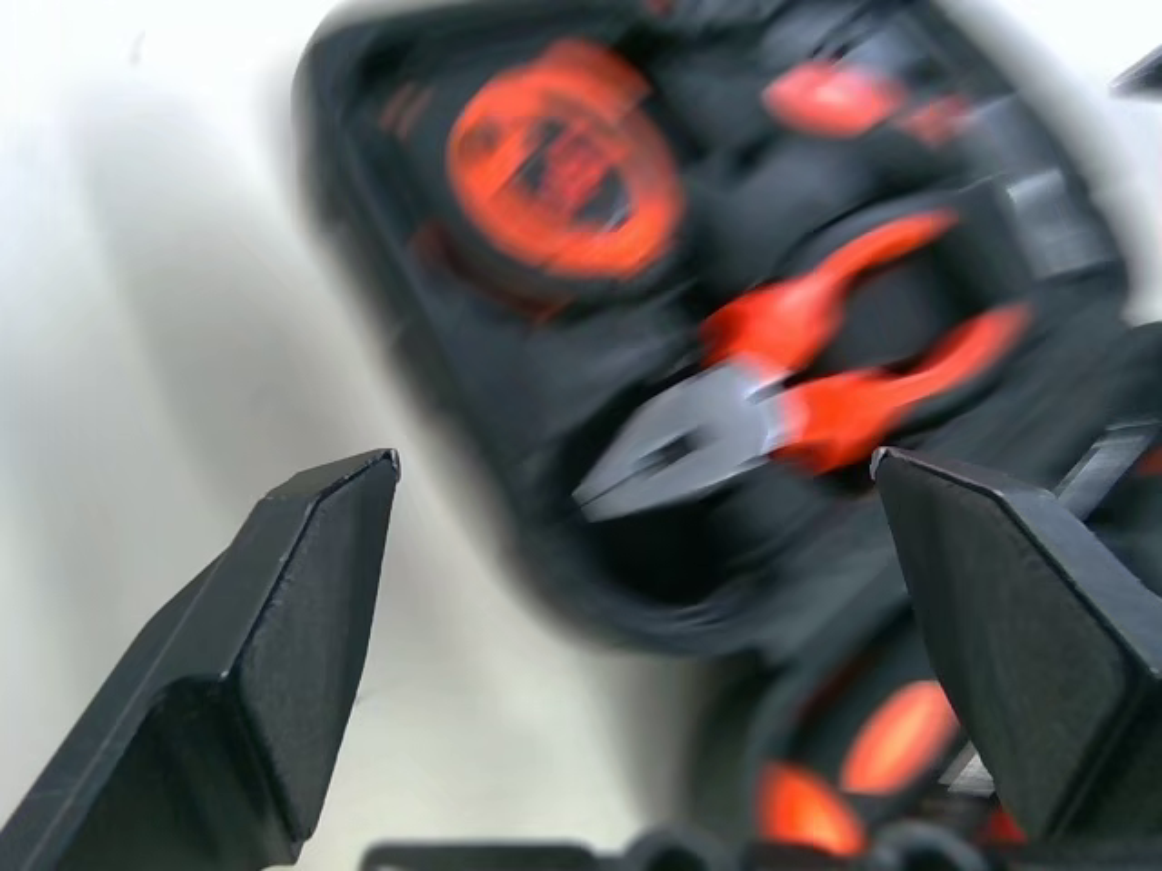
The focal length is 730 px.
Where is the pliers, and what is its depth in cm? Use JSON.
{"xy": [732, 418], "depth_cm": 13.4}
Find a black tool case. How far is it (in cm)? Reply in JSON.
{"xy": [781, 561], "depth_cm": 13.0}
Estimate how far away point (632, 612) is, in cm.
12.5
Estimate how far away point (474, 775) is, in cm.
12.2
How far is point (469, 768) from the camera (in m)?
0.122
